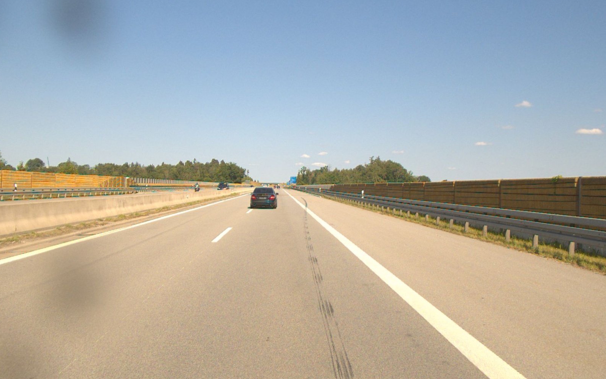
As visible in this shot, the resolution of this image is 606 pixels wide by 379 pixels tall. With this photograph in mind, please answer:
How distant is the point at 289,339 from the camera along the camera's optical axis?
6133mm

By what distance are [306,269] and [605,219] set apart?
21.3 ft

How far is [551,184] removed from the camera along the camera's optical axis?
61.2ft

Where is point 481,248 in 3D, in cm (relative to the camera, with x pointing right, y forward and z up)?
(457, 1572, -144)

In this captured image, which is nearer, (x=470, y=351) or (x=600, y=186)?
(x=470, y=351)

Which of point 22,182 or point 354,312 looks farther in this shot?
point 22,182

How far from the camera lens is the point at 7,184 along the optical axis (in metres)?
50.6

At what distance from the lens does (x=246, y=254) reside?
13.7 m

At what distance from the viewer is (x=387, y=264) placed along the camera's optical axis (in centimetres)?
1227

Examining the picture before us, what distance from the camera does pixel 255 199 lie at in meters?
38.8

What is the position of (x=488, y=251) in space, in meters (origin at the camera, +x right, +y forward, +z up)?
(4.55, 15.11, -1.45)

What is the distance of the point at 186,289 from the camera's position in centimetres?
902

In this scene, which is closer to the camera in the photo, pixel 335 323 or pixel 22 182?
pixel 335 323

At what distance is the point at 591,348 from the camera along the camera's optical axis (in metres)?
5.98

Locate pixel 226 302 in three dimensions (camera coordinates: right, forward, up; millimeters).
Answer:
(-1023, 8211, -1439)

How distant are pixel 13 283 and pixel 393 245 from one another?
388 inches

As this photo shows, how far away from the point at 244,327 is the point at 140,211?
25.8 m

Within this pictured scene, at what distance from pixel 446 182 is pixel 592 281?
20038 millimetres

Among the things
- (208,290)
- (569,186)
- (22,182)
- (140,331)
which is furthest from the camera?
(22,182)

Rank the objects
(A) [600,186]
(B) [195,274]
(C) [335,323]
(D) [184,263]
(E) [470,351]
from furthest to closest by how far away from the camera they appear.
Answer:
(A) [600,186], (D) [184,263], (B) [195,274], (C) [335,323], (E) [470,351]

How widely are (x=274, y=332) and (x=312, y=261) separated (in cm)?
612

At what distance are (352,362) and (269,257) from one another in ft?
26.2

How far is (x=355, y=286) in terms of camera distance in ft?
31.3
